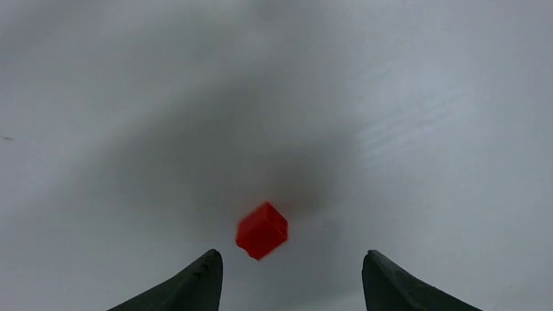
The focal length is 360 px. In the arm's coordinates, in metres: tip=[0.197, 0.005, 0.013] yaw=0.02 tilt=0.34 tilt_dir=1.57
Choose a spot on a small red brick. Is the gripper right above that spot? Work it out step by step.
Small red brick: at (262, 230)
Where the gripper would land: (291, 220)
Gap right in the picture: about -0.014 m
Gap up in the picture: about 0.000 m
Picture right, in the arm's axes = (cos(yaw), sin(yaw)) = (cos(0.02), sin(0.02)) = (1.000, 0.020)
Picture up, in the arm's axes = (-sin(yaw), cos(yaw)) = (-0.020, 1.000)
Move = gap right * picture right + gap up * picture up = -0.014 * (1.000, 0.020) + 0.000 * (-0.020, 1.000) = (-0.014, 0.000) m
New position = tip + move = (0.197, 0.005) + (-0.014, 0.000) = (0.183, 0.005) m
Distance to move = sqrt((-0.014)^2 + 0.000^2) = 0.014 m
Lined up (within 0.02 m)? 0.014 < 0.02, so yes
